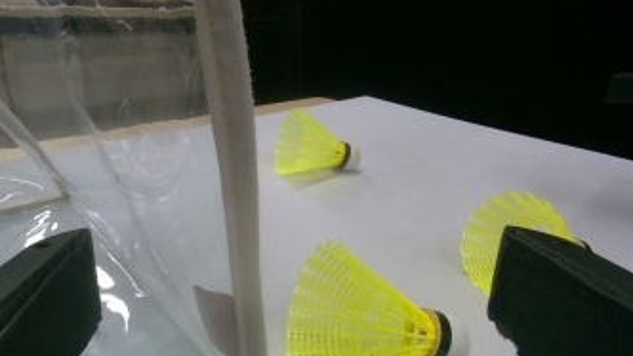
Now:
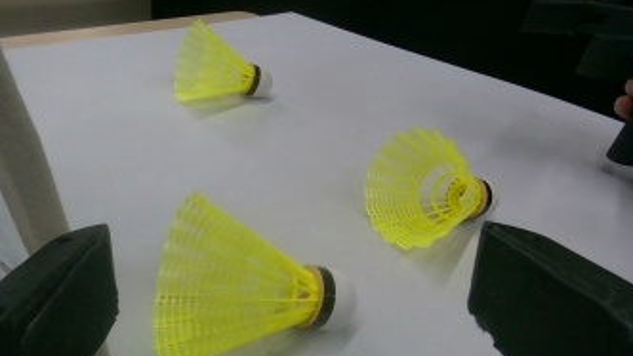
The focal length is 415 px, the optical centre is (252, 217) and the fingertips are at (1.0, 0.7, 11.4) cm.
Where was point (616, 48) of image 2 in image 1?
out of view
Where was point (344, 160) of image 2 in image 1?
[436, 224]
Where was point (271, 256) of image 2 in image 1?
[394, 295]
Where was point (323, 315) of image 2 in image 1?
[441, 353]
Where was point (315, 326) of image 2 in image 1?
out of view
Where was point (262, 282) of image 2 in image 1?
[384, 320]
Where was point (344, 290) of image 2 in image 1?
[459, 330]
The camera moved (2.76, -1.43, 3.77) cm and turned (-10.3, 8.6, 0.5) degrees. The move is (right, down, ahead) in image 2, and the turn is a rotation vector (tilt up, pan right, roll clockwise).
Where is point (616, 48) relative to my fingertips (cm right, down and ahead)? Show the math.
Match in image 1: out of view, so can't triangulate
Depth by eye ≈ 23.8 cm
Right of the camera ≈ 21.1 cm
Down from the camera ≈ -9.8 cm
From the fingertips = (right, down, depth) - fingertips = (21.1, -9.8, 23.8) - (1.0, 0.7, 11.4) = (20.1, -10.5, 12.4) cm
Between the fingers? no
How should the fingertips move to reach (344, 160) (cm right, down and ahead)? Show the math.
Match in image 1: (436, 224)
Lens distortion: small
Corrected for the turn = (436, 224) rotated by (10.3, -8.6, -0.5) degrees = (367, 149)
Parallax in x = 367 - 344 = 23 px
Pixels from centre = 367 - 252 = 115 px
Depth = (focal length * move right - pixels from centre * move ahead) / parallax = (415 * 2.76 - 115 * 3.77) / 23 = (1145.4 - 433.55) / 23 = 711.85 / 23 = 30.9 cm
Right of the camera = (x - centre x) * depth / focal length = (344 - 252) * 30.9 / 415 = 6.9 cm
Down from the camera = (y - centre y) * depth / focal length = (160 - 217) * 30.9 / 415 = -4.2 cm
From the fingertips = (right, down, depth) - fingertips = (6.9, -4.2, 30.9) - (1.0, 0.7, 11.4) = (5.9, -4.9, 19.5) cm
Between the fingers? no
